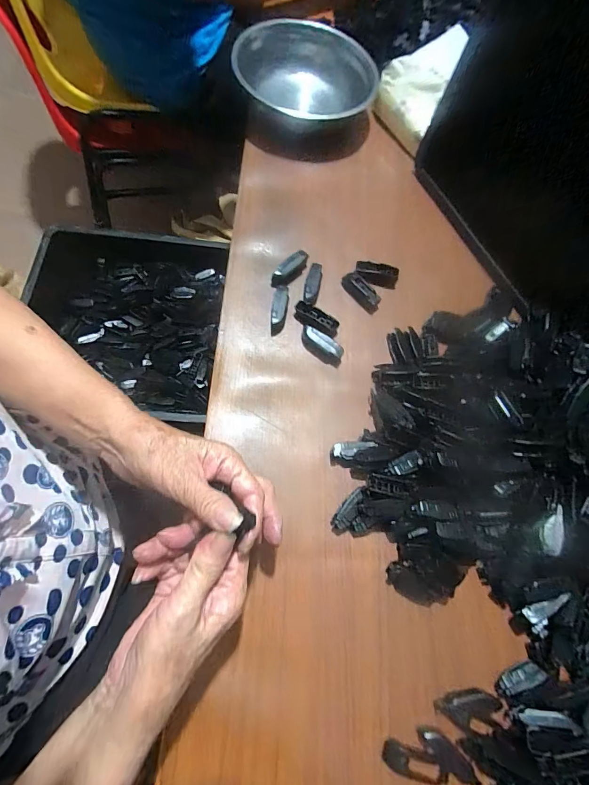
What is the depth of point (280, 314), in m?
0.416
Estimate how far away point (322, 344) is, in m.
0.410
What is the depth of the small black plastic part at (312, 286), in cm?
43.8
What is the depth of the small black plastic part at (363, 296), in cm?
44.7
